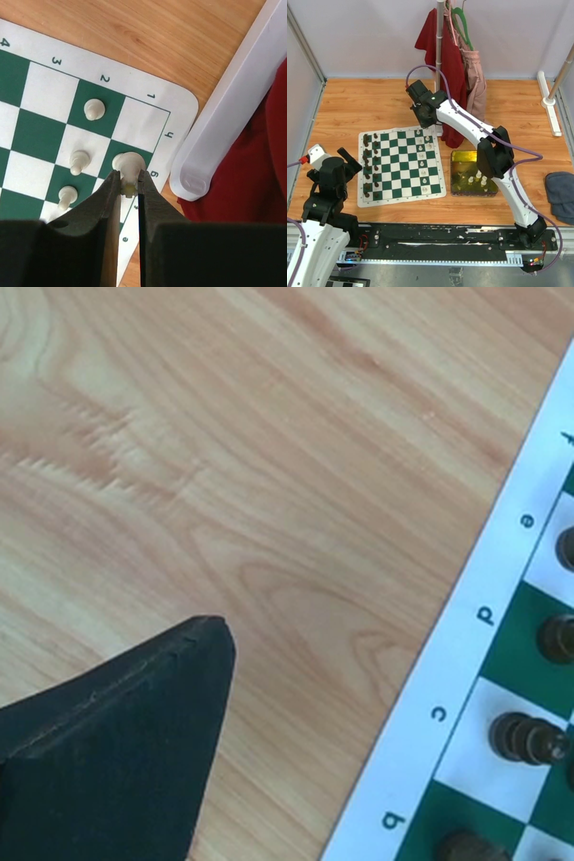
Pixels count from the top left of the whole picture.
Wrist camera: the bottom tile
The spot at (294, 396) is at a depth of eleven inches.
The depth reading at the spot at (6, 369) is eleven inches.
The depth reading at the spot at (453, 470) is eleven inches.
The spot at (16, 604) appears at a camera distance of eleven inches.
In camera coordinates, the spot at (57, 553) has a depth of eleven inches.
